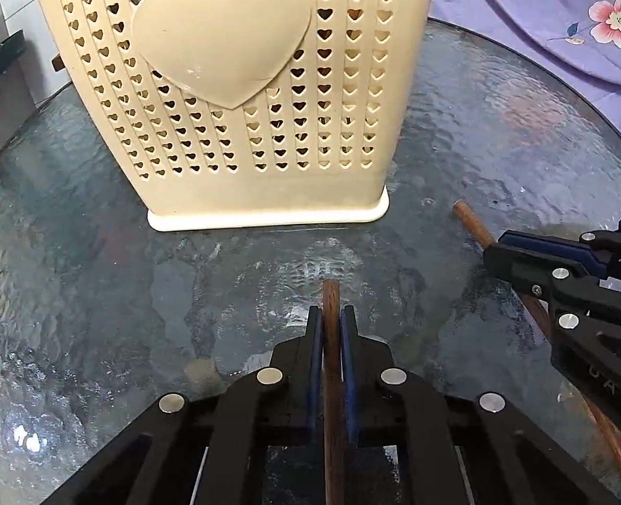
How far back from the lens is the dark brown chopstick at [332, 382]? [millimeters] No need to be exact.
113mm
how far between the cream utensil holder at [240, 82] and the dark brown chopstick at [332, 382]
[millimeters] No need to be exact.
111mm
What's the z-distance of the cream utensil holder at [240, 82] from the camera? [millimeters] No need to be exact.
92mm
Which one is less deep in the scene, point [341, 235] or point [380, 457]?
Point [380, 457]
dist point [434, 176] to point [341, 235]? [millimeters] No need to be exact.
73mm
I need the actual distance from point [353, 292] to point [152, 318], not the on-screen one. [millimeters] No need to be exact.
96mm
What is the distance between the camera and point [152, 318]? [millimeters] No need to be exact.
136mm
